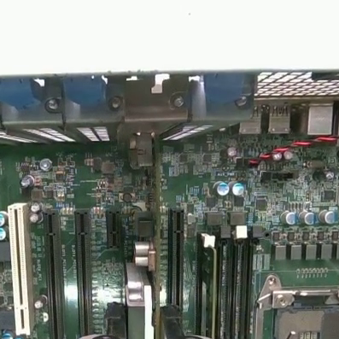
gripper opening for the white connector strip at pixel (21, 268) (inches):
0.5
the green motherboard at pixel (97, 181) camera distance (inches):
8.7
the white connector strip at pixel (21, 268) max extent (inches):
3.4
viewer distance to the metal-framed processor socket at pixel (312, 318) (inches):
9.2
